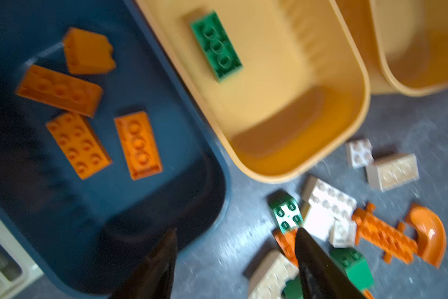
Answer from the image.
Would a 7 inches advance of the TCP along its approach vector fall short of the orange two-by-four brick at (70, 129)?
A) Yes B) No
B
How do I reposition the tool tip sideways and up or down so it's aimed at the outer yellow tub at (289, 108)?
A) 3 inches to the right / 0 inches up B) 3 inches to the left / 0 inches up
A
what's the side-to-side gap from the fingers to the orange two-by-four brick at (70, 129)
A) 7 inches to the right B) 7 inches to the left
B
In this picture, how far from the camera is the outer yellow tub at (289, 108)?
A) 9 inches B) 21 inches
A
